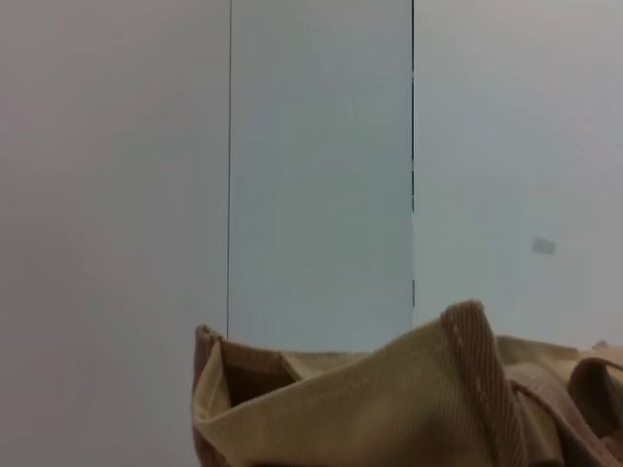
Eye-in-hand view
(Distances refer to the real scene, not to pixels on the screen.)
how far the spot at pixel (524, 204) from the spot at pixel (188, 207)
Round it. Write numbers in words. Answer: Fifty-one centimetres.
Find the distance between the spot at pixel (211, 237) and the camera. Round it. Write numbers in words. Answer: Sixty-four centimetres.
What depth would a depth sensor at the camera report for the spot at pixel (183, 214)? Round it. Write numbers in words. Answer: Sixty-one centimetres.
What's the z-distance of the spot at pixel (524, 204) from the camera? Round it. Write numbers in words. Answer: Eighty-eight centimetres.
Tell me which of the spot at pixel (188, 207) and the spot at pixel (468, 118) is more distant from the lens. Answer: The spot at pixel (468, 118).
